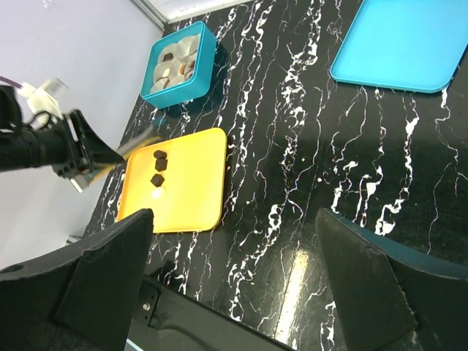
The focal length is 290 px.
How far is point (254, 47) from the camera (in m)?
0.656
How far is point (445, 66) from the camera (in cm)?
42.0
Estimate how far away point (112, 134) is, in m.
0.867
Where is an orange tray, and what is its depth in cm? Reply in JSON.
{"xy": [187, 202], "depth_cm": 60.6}
